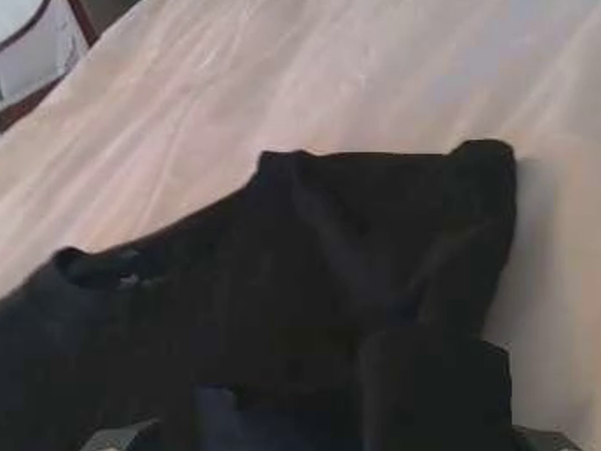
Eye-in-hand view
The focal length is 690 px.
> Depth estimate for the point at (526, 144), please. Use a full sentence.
In camera coordinates, the point at (526, 144) has a depth of 34.5 centimeters.
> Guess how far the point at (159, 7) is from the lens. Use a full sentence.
In camera coordinates, the point at (159, 7) has a depth of 142.2 centimeters.
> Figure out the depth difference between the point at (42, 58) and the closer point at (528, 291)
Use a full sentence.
The point at (42, 58) is farther from the camera than the point at (528, 291) by 334.4 centimeters.
